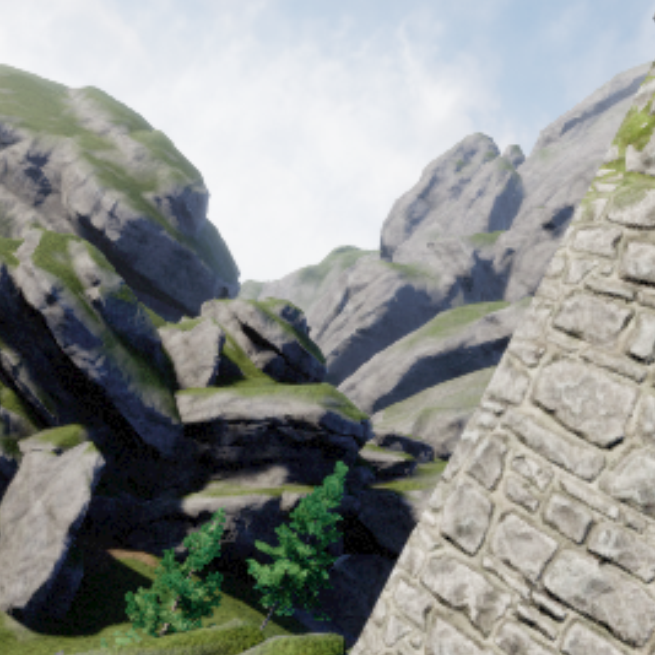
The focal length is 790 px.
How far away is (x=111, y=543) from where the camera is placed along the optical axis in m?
46.6

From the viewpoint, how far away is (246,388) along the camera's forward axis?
50.0 meters

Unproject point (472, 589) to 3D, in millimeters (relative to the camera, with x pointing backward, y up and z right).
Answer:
(-6889, -2211, 1169)

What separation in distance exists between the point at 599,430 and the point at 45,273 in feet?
146

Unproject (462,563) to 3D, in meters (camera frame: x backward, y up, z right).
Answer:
(-7.04, -2.03, 1.11)

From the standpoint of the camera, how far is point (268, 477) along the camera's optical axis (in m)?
47.5

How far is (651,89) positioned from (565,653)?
5002 millimetres

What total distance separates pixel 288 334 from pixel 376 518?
14432mm

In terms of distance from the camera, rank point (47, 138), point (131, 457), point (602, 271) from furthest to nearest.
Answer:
point (47, 138) → point (131, 457) → point (602, 271)

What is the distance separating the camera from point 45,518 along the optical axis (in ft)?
132

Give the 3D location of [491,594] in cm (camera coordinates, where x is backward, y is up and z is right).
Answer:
(-676, -220, 130)

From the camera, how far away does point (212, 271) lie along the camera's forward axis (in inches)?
3006

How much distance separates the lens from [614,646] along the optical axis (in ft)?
19.8

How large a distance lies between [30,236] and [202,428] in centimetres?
1686

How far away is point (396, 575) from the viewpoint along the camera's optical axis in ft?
24.9

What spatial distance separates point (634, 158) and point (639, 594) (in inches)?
147

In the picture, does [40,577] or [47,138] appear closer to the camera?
[40,577]

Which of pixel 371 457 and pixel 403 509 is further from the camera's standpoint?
pixel 371 457

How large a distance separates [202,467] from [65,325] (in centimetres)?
1239

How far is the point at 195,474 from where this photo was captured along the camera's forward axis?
4924 centimetres

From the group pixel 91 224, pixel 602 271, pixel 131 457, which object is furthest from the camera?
pixel 91 224

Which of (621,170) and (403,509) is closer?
(621,170)

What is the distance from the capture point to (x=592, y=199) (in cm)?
763
